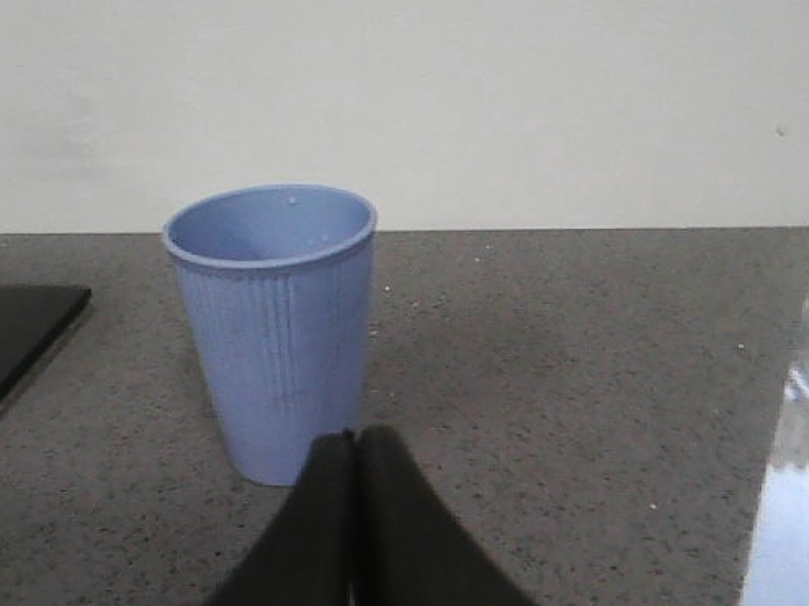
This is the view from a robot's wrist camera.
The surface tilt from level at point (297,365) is 83°.
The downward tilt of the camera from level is 28°.
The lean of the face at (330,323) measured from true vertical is 8°.
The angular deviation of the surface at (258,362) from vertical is 7°.
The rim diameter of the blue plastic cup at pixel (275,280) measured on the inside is 78 mm.
